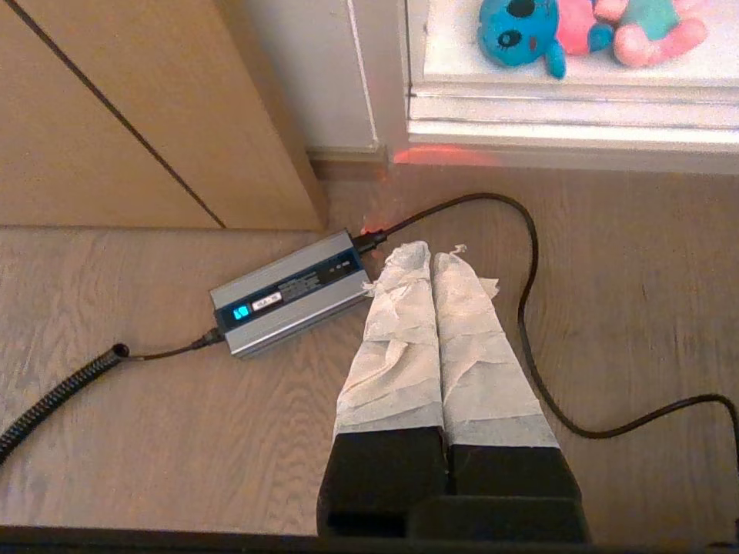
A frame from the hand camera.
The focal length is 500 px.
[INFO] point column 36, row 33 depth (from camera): 0.43 metres
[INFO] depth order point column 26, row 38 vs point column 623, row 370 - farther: point column 623, row 370
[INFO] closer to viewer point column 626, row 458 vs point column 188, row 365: point column 626, row 458
